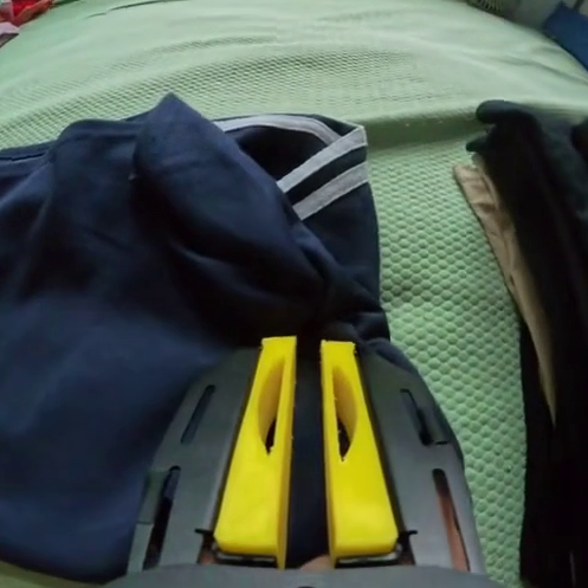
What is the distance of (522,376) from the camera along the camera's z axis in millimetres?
162

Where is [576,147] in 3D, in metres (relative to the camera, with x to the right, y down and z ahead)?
(0.153, -0.090, 0.135)

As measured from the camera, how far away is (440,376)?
162 millimetres

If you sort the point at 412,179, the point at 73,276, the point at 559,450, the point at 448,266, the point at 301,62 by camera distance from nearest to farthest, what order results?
the point at 559,450, the point at 73,276, the point at 448,266, the point at 412,179, the point at 301,62

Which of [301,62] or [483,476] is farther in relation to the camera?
[301,62]

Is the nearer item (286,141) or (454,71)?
(286,141)

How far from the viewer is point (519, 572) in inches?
4.17

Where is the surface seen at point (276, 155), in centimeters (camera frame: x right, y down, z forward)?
(-1.2, -8.6, 19.9)

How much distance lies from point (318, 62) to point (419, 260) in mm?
273

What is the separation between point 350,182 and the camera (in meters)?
0.188

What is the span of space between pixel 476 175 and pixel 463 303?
4.45 inches

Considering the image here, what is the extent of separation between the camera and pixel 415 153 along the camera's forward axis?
0.243 metres

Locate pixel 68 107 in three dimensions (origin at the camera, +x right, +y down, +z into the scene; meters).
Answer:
(-0.231, -0.199, 0.272)

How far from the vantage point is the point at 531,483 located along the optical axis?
126mm

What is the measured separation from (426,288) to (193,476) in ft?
0.546

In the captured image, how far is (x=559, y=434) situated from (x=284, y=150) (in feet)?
0.727

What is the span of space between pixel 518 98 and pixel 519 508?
43.7cm

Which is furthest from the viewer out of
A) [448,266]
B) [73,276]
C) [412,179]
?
[412,179]

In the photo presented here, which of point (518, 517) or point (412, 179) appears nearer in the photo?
point (518, 517)

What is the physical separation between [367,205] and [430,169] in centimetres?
9.1

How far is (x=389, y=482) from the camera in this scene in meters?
0.064

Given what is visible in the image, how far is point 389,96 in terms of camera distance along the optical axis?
0.299 m

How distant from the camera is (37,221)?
0.534ft
